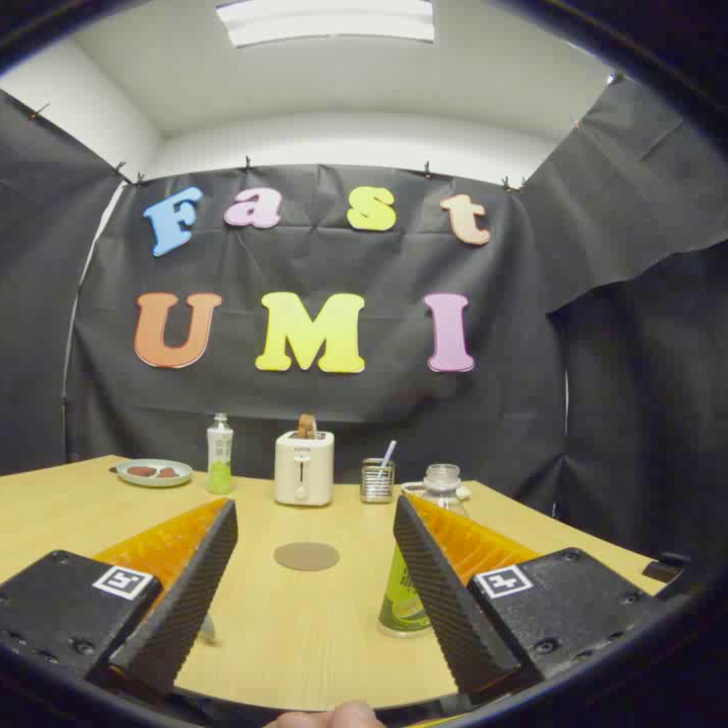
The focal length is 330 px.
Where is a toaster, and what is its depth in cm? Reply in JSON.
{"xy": [304, 467], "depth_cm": 64.6}
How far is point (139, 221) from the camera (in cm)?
112.8
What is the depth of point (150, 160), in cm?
130.0
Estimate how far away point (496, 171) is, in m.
1.126
